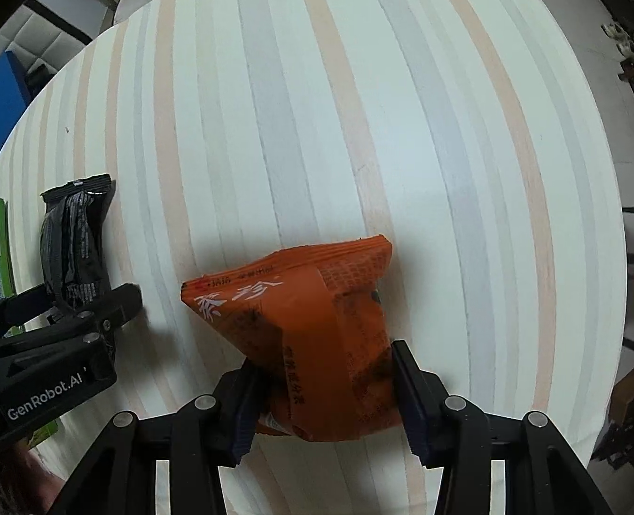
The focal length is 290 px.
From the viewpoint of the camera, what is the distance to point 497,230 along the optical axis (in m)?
0.108

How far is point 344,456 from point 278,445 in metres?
0.036

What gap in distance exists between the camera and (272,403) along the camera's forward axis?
91 mm

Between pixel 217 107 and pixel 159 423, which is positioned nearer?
pixel 159 423

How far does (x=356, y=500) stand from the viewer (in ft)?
0.429

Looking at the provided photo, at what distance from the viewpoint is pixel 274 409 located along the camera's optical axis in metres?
0.090

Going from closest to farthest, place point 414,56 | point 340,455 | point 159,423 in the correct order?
point 159,423
point 414,56
point 340,455

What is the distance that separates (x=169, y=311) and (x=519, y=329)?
0.172m

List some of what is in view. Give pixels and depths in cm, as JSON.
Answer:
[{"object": "orange snack bag", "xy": [313, 334], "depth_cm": 7.6}, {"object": "striped tabletop", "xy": [331, 118], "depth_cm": 11.3}]

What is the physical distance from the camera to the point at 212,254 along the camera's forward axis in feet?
0.409

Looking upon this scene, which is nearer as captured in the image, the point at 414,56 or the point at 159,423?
the point at 159,423

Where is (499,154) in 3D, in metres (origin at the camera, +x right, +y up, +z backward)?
(0.081, 0.048, -0.105)

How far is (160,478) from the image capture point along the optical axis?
149 mm

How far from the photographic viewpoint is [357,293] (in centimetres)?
8.3

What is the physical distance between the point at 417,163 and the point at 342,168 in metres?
0.031

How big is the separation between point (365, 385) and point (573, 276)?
0.121 meters

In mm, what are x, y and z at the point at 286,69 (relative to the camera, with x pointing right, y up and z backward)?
(-15, 87, -113)

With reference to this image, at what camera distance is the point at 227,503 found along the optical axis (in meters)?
0.144
